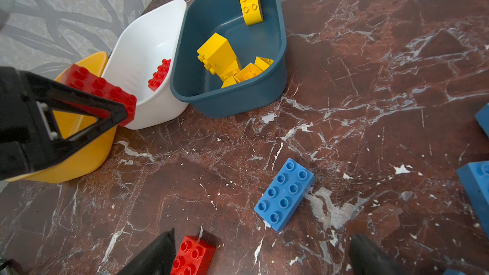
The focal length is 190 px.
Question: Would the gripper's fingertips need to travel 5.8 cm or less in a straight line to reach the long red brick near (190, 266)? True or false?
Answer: False

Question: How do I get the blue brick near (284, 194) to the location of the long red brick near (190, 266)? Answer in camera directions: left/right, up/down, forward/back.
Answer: Left 9.4 cm, down 6.7 cm, back 0.3 cm

